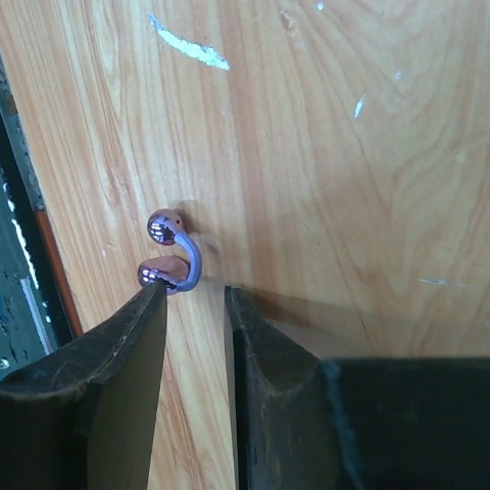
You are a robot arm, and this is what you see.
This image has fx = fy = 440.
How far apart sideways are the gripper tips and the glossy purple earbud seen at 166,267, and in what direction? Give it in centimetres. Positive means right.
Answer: -1.0
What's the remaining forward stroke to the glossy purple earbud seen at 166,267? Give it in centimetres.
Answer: 1.1
